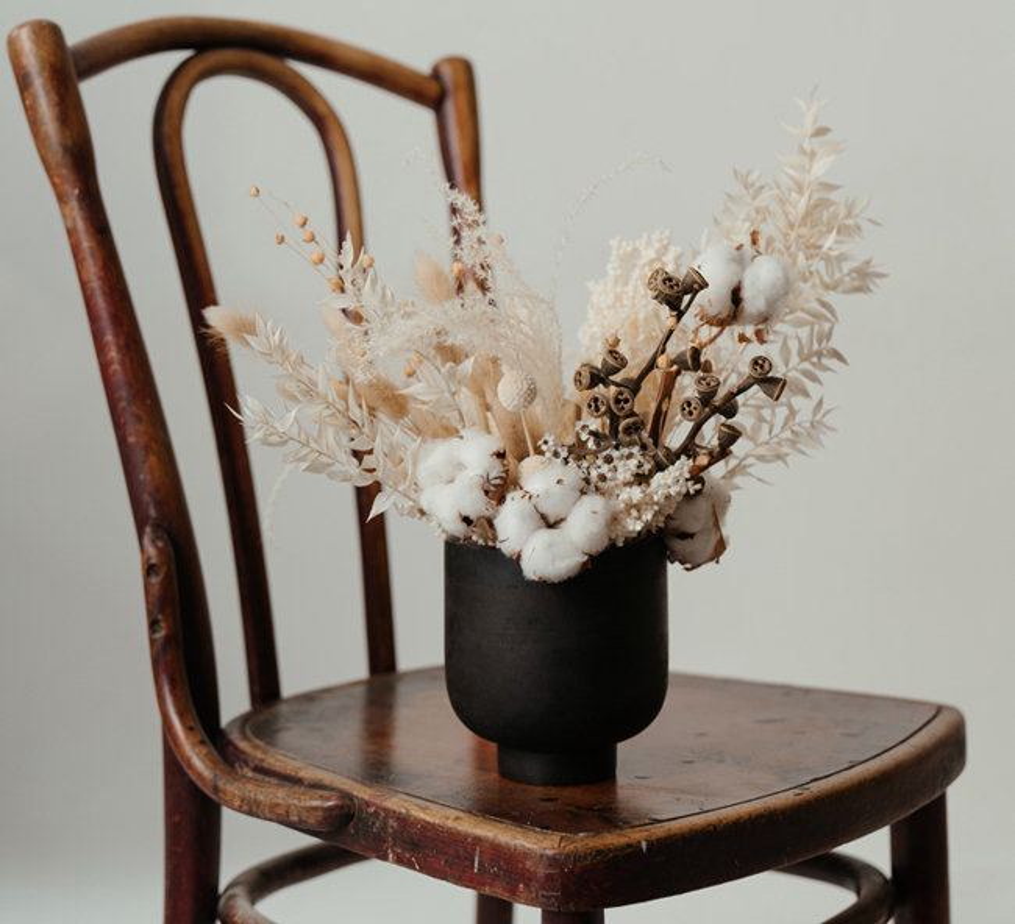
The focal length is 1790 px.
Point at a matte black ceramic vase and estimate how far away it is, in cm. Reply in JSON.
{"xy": [556, 657], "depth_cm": 89.0}
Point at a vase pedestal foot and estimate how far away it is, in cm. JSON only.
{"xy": [556, 765], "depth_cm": 92.1}
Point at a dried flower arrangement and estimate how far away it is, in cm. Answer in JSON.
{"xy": [623, 408], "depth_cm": 86.4}
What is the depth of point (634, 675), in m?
0.91
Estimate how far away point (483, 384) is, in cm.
91.4
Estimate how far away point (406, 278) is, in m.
0.92
